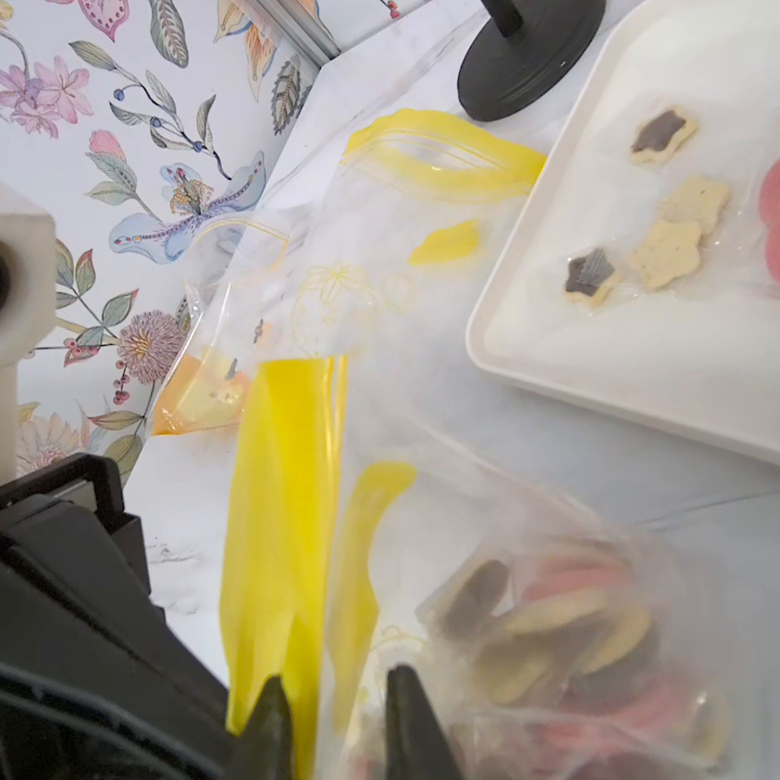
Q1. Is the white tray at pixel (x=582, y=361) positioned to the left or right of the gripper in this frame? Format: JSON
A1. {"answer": "right"}

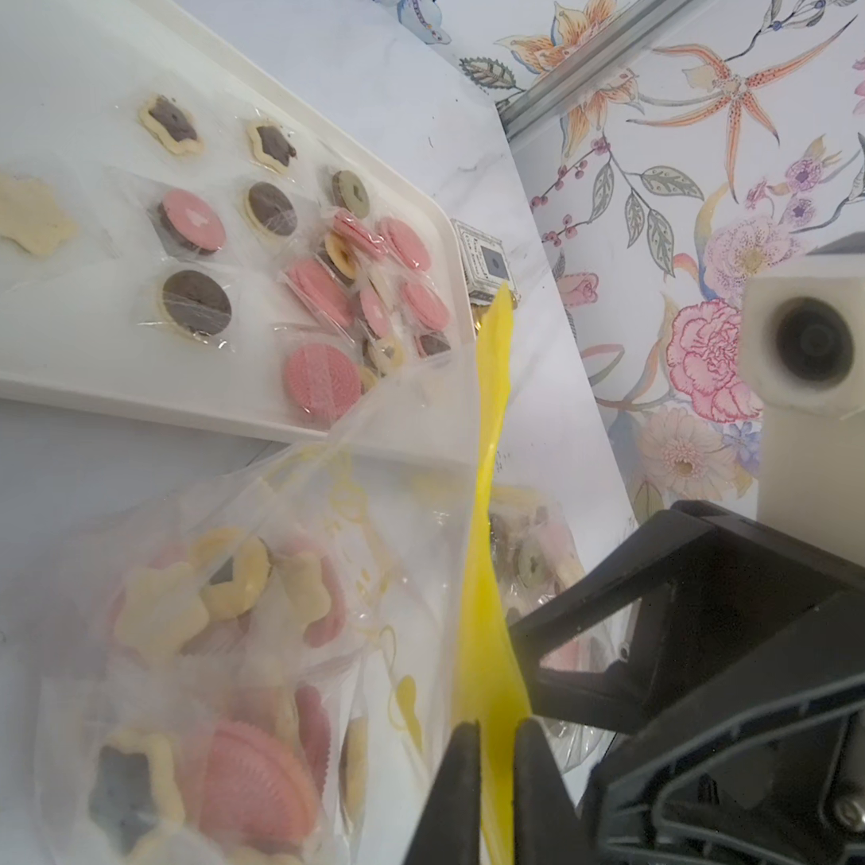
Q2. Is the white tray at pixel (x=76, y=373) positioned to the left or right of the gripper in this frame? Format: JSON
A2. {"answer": "left"}

